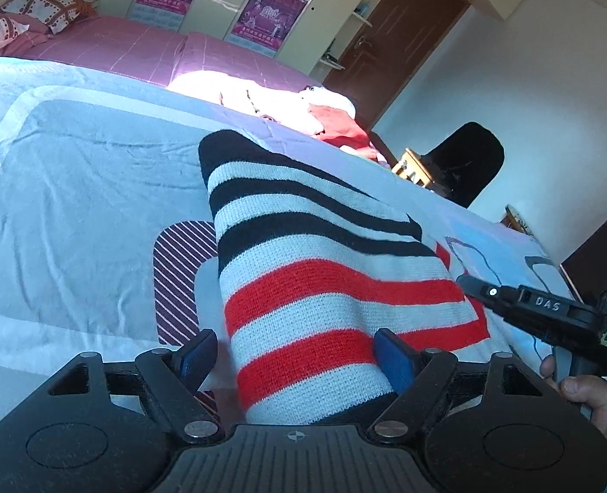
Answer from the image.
Q1. What's the distance to the point at (460, 125) from the camera position? Report lengths in m.
A1. 2.683 meters

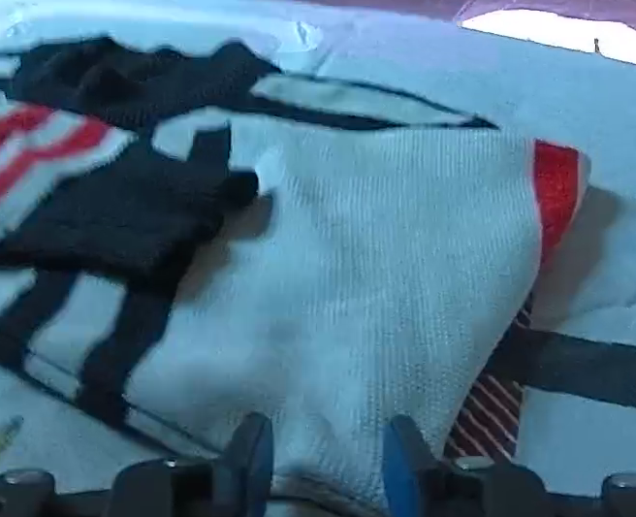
Q2. What's the distance to the point at (466, 139) from the camera position? Report lengths in m.
A2. 0.298 meters

